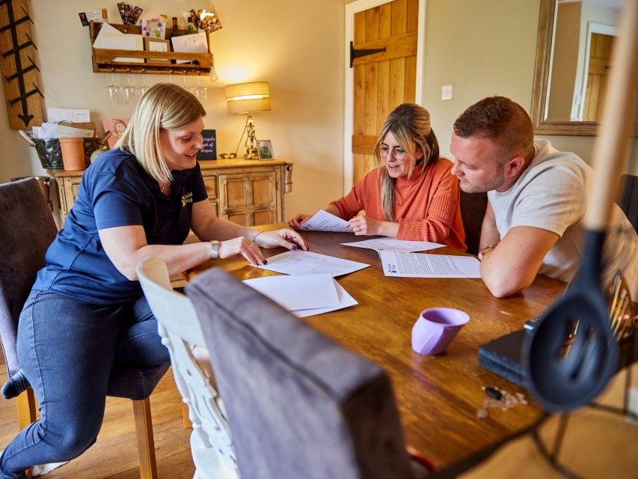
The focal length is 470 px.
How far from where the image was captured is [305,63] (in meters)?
4.26

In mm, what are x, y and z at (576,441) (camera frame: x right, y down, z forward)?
(312, 246, 576)

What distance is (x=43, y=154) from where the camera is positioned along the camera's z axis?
9.77ft

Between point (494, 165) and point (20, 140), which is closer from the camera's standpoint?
point (494, 165)

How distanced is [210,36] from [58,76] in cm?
118

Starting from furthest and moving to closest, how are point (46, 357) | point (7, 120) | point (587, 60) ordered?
point (7, 120)
point (587, 60)
point (46, 357)

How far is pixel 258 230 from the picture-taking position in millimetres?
1804

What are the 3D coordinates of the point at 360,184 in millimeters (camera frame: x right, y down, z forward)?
(195, -261, 2238)

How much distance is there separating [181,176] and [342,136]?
10.4 ft

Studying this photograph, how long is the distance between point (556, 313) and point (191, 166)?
4.43 ft

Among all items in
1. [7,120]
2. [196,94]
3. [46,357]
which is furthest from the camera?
[196,94]

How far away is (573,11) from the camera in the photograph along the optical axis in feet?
8.66

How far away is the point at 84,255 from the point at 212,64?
258 centimetres

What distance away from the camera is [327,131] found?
4510 mm

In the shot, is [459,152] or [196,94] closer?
[459,152]

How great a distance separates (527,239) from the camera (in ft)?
3.97

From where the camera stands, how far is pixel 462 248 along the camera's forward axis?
198cm

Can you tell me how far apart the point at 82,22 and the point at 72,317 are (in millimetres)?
2711

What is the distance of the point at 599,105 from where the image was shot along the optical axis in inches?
100

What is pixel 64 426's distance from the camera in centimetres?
126

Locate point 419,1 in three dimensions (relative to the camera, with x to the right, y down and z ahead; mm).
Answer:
(765, -1814, 3608)

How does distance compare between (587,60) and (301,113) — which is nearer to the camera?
(587,60)

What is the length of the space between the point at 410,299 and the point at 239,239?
0.58 m
